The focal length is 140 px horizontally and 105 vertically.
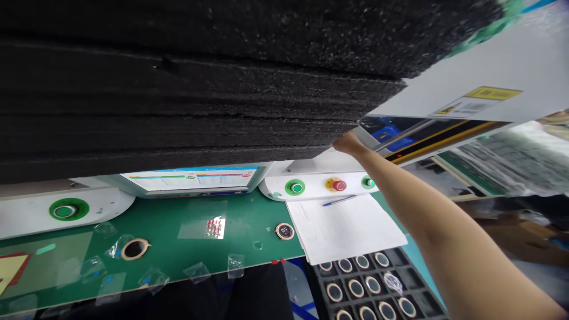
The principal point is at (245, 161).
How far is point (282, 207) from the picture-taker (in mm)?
401

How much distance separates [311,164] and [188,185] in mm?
327

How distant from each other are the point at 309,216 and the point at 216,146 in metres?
0.409

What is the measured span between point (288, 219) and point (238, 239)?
0.144 meters

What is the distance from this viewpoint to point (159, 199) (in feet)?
1.195

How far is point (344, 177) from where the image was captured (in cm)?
44.2

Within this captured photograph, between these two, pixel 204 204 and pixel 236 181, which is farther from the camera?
pixel 204 204

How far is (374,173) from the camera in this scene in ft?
0.928

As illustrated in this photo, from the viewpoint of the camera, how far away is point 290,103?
0.089m

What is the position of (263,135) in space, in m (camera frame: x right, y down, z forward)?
(0.015, -0.028, 0.116)

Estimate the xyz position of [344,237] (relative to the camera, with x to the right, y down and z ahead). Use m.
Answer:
(0.260, 0.266, 0.370)

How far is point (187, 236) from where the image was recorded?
0.321 meters

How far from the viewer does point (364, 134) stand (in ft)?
1.665

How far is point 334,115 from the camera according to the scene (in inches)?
4.33

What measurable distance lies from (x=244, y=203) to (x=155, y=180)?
23.7 cm

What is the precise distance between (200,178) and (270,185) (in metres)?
0.180

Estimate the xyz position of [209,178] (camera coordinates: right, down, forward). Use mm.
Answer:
(-69, 47, 278)

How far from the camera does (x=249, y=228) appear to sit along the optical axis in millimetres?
353

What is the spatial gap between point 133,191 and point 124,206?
0.258ft
